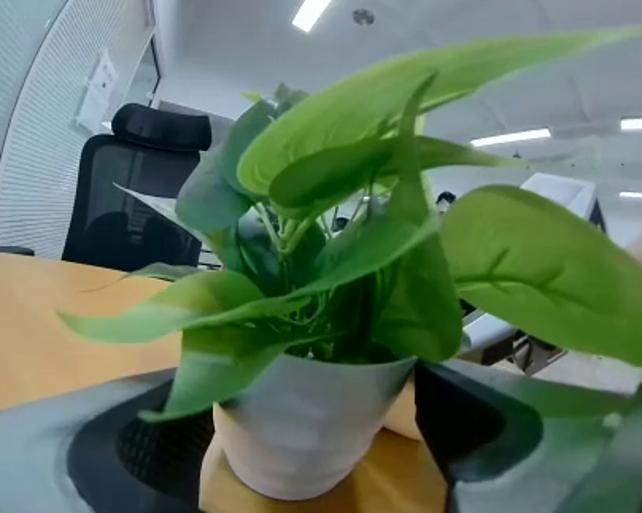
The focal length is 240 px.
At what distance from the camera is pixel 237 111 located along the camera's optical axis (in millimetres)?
2710

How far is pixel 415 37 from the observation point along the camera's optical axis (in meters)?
2.398

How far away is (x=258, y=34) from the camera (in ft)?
7.969

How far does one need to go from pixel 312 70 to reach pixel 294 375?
392.1 centimetres

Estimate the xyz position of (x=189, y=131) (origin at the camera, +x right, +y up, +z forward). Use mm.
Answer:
(-464, 443, 724)

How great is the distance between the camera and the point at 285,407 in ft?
0.306

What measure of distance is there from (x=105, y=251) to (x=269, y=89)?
3.146 meters

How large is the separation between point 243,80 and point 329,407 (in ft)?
11.861

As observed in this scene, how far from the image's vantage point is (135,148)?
65.5 centimetres

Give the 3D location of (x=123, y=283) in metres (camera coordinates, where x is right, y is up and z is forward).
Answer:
(-0.340, -0.049, 0.343)

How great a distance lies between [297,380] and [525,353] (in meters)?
0.200

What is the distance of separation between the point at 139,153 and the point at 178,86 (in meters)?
2.642

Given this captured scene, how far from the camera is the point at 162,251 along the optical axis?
0.676 metres

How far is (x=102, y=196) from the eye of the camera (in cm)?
59.9

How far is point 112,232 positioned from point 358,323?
0.847 metres

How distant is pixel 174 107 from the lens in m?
2.375

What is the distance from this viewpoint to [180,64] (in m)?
2.226

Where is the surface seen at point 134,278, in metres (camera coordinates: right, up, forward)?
(-0.347, -0.044, 0.379)
